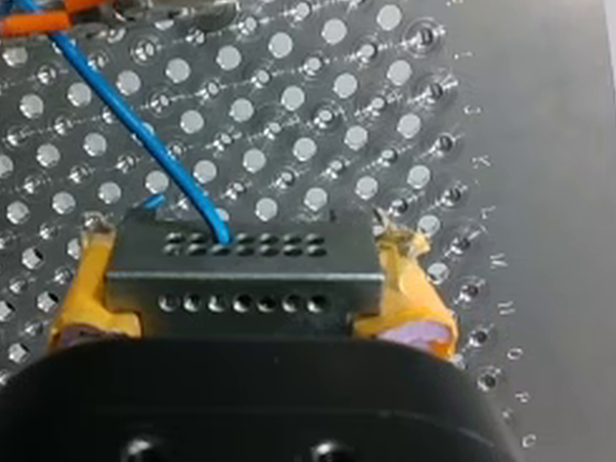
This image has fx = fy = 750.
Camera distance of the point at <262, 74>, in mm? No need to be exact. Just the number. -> 283
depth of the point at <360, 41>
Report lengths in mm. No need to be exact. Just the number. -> 278
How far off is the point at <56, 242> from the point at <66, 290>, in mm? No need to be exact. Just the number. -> 21
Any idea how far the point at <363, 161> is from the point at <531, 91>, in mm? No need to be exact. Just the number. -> 65
